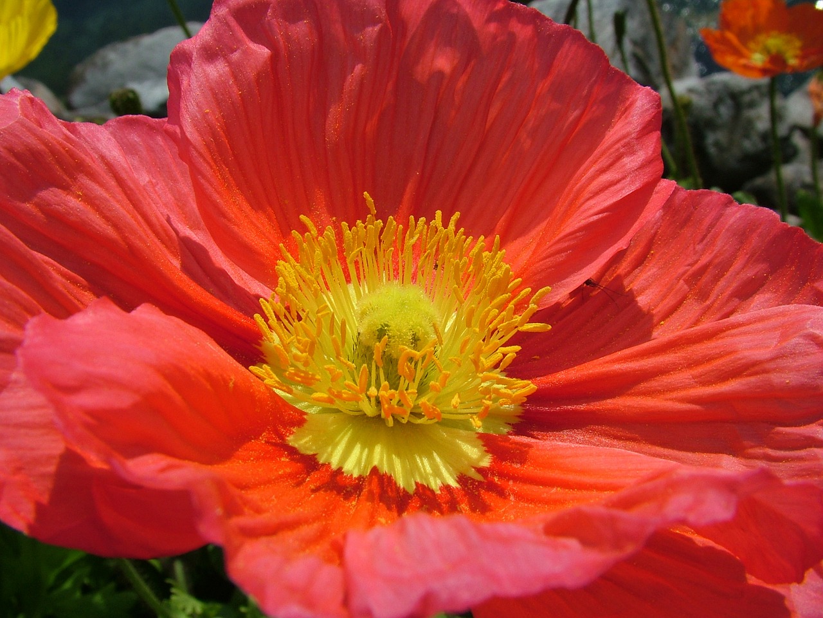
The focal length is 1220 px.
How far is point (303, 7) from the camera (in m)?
0.132
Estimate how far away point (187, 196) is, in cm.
13.0
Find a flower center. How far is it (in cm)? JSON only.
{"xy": [397, 345], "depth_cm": 12.7}
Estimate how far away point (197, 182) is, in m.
0.128
